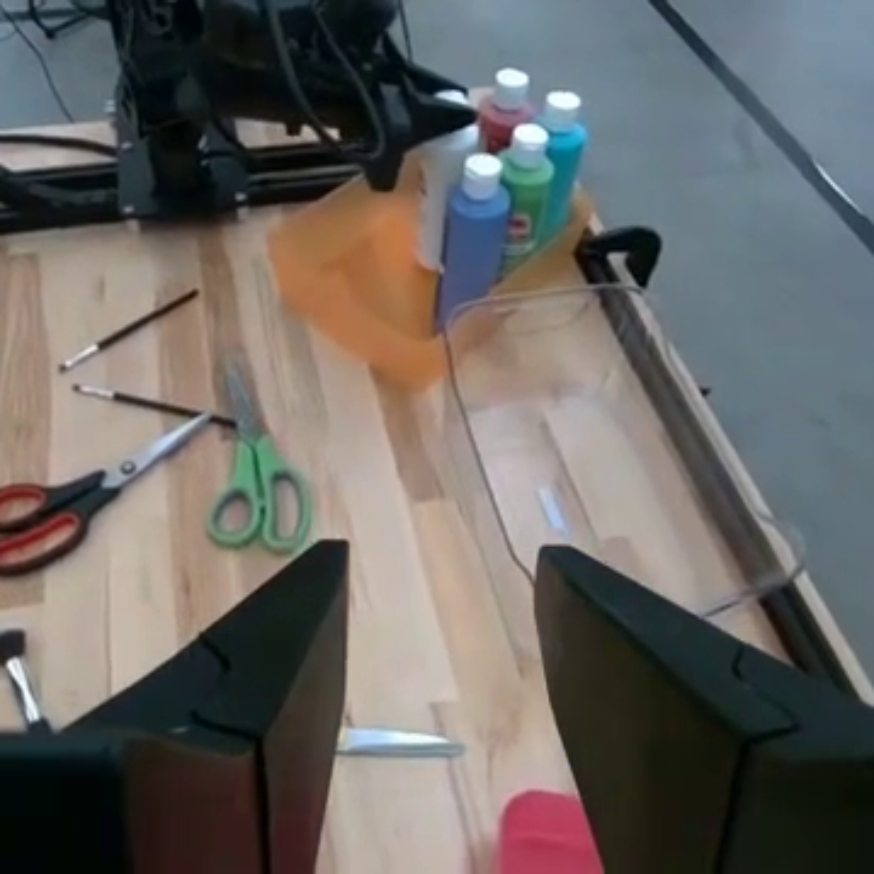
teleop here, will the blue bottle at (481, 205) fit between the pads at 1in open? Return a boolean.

false

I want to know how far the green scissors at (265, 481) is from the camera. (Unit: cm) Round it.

60cm

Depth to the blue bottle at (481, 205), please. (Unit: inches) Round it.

23in

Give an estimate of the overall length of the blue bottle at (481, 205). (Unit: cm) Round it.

12cm

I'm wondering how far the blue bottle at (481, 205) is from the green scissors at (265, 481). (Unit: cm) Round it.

26cm

